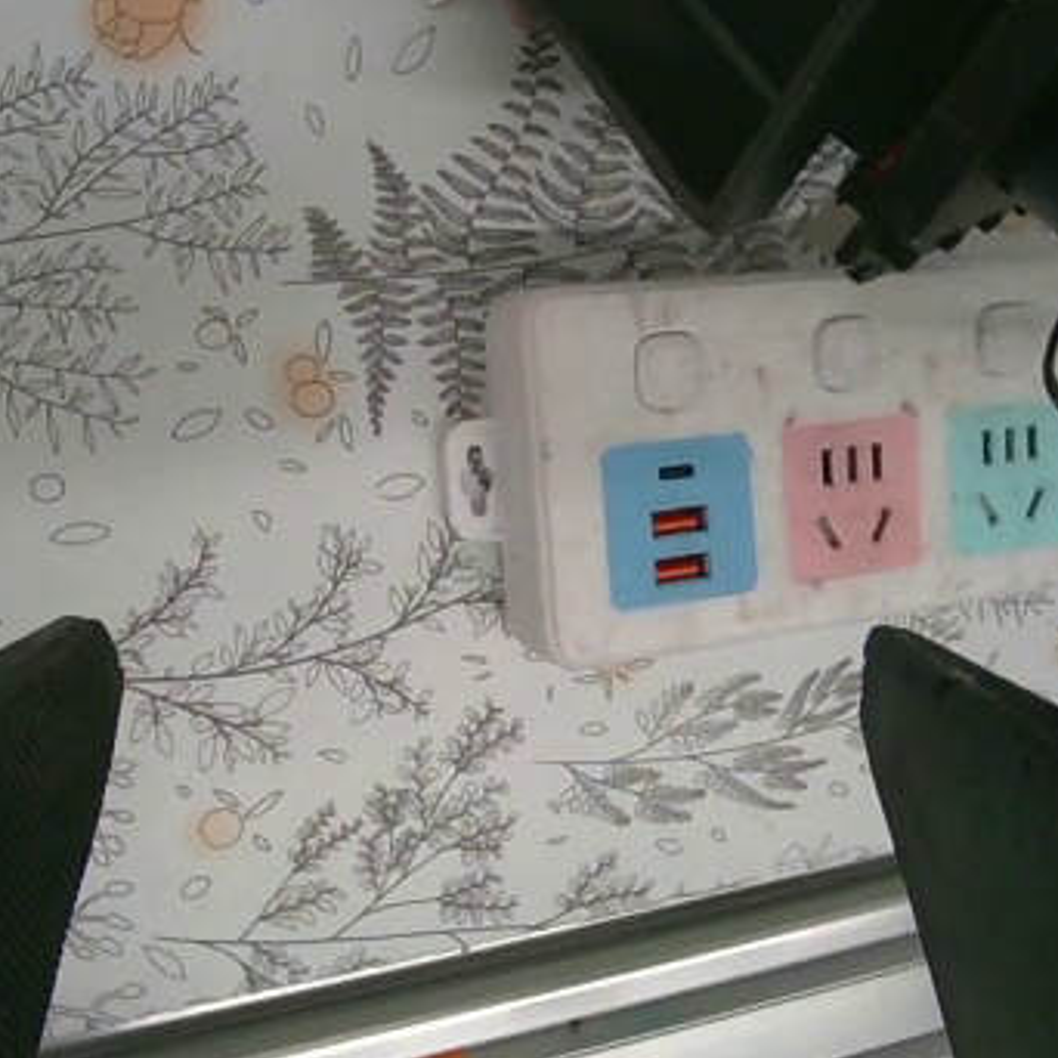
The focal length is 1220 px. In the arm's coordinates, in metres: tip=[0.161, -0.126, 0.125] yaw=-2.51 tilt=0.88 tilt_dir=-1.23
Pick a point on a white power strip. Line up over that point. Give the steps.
White power strip: at (765, 453)
Going straight down, the gripper lands at: (311, 561)
Gap right in the picture ≈ 0.091 m
Gap up in the picture ≈ 0.023 m
Picture right, in the arm's axes = (cos(yaw), sin(yaw)) = (cos(-2.51), sin(-2.51)) = (-0.807, -0.590)
Picture up, in the arm's axes = (-sin(yaw), cos(yaw)) = (0.590, -0.807)
Move = gap right · picture right + gap up · picture up = 0.091 · (-0.807, -0.590) + 0.023 · (0.590, -0.807) = (-0.060, -0.072) m
Target = tip + move = (0.161, -0.126) + (-0.060, -0.072) = (0.101, -0.198) m
Length of the move = √((-0.060)² + (-0.072)²) = 0.094 m
Already lined up (within 0.02 m)? 0.094 ≥ 0.02, so no
